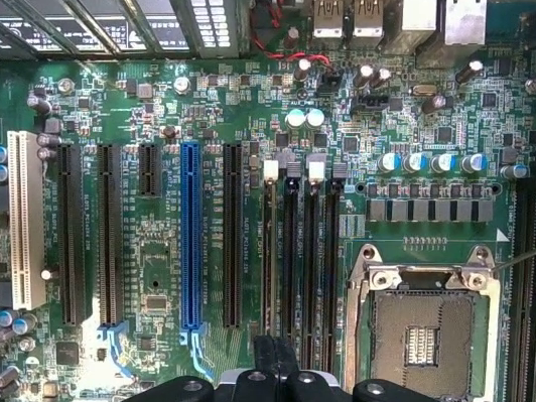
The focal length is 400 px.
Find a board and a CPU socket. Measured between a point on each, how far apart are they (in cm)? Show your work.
Board: at (159, 254), depth: about 20.1 cm
CPU socket: at (422, 340), depth: about 19.8 cm
Offset across the image: about 13.9 cm
Depth offset = 20.1 - 19.8 = 0.3 cm
Straight-line distance = sqrt(offset across the image^2 + depth offset^2) = sqrt(13.9^2 + 0.3^2) = 13.9 cm
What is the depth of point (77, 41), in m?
0.183
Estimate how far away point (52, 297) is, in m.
0.203
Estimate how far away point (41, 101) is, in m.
0.190
